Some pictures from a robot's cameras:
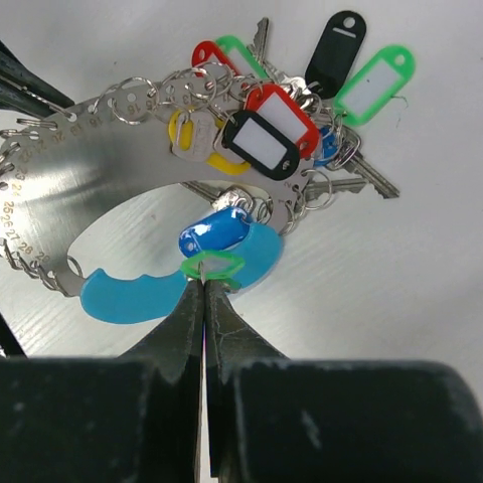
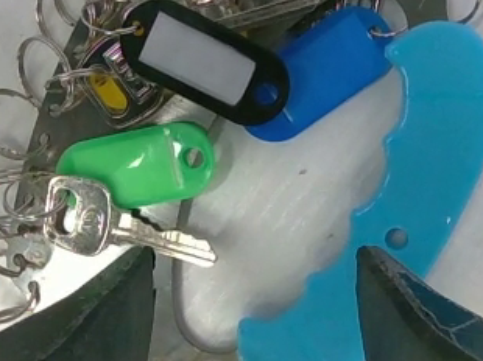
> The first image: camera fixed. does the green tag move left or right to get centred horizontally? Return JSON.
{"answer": "left"}
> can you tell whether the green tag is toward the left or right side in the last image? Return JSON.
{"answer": "left"}
